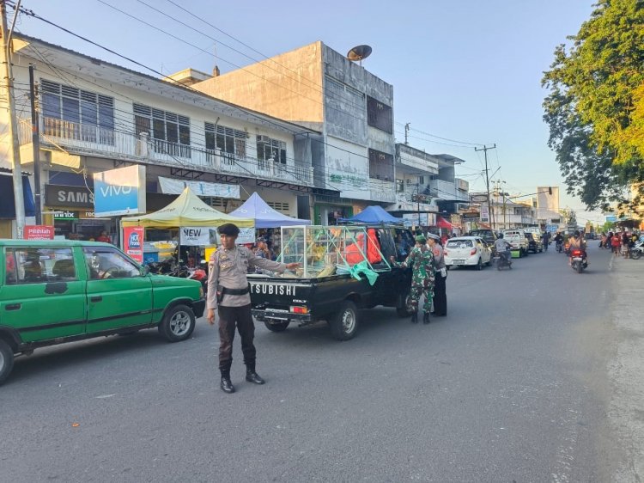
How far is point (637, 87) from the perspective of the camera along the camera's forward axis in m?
13.2

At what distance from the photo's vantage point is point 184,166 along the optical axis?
61.7 ft

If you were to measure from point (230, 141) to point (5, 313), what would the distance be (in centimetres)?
1819

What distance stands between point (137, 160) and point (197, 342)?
39.0ft

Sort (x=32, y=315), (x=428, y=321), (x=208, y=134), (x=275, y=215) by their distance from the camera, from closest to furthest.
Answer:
(x=32, y=315) → (x=428, y=321) → (x=275, y=215) → (x=208, y=134)

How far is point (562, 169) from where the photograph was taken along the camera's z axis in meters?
30.5

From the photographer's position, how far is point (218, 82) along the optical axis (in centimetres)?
3117

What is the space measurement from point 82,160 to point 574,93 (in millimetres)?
18765

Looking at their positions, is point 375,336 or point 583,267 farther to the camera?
point 583,267

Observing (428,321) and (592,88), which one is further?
(592,88)

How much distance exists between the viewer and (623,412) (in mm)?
4184

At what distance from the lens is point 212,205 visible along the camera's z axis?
69.6ft

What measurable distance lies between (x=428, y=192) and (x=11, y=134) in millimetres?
35875

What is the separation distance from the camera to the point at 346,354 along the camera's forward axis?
6324mm

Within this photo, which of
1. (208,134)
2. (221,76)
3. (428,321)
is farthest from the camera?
(221,76)

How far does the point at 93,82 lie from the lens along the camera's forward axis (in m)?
16.5

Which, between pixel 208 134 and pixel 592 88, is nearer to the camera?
pixel 592 88

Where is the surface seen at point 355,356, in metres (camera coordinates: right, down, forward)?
(0.49, 1.64, 6.22)

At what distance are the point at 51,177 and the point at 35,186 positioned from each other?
3.29m

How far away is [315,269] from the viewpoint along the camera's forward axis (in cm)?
761

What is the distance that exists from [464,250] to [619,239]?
16321 millimetres

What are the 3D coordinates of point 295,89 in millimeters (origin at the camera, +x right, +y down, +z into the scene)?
(-1699, -9830, 28156)

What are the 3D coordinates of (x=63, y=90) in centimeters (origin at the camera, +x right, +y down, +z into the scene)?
(-924, -540, 1555)
